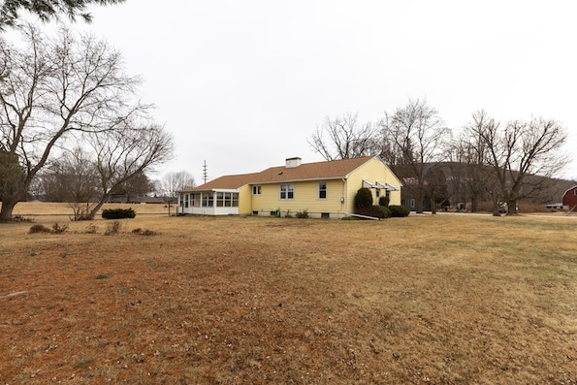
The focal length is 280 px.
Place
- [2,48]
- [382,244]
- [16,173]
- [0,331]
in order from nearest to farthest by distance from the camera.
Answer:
[0,331]
[382,244]
[2,48]
[16,173]

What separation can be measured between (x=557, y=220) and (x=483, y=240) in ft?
44.6

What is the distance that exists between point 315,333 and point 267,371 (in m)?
0.85

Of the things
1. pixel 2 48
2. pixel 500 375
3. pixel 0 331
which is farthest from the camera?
pixel 2 48

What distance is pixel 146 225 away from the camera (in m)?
17.1

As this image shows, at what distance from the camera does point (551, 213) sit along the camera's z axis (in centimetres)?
3077

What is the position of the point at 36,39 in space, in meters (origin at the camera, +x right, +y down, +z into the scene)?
(-13.34, -8.12, 15.15)

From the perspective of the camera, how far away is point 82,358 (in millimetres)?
2636

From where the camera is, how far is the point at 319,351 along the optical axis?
283 cm

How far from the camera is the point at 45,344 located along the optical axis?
9.44 ft

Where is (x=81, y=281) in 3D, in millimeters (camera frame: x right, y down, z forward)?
(-3509, 1520, 4832)

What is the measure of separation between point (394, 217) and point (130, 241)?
60.4ft

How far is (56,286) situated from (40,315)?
1257 mm

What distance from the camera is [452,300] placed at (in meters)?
4.22

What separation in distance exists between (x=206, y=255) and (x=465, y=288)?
5607mm

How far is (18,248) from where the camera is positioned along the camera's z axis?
776cm

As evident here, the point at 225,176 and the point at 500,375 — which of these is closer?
the point at 500,375

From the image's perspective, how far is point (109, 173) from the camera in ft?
80.8

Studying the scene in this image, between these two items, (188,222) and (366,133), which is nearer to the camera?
(188,222)

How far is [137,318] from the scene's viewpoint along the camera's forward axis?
344 centimetres

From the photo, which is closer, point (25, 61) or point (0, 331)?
point (0, 331)

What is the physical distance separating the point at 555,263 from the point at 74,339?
924 cm

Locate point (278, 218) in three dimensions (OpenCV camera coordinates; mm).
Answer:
(-717, 2031, 21568)
